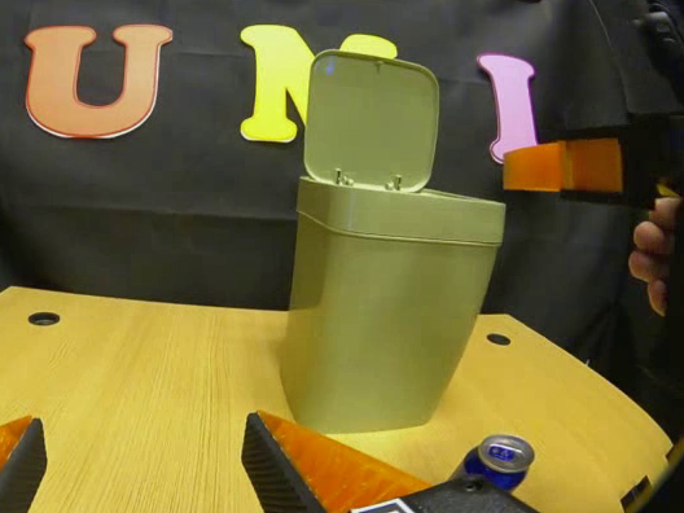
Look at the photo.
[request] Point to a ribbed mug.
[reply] Ribbed mug not visible.
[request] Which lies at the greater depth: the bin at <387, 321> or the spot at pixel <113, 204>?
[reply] spot at pixel <113, 204>
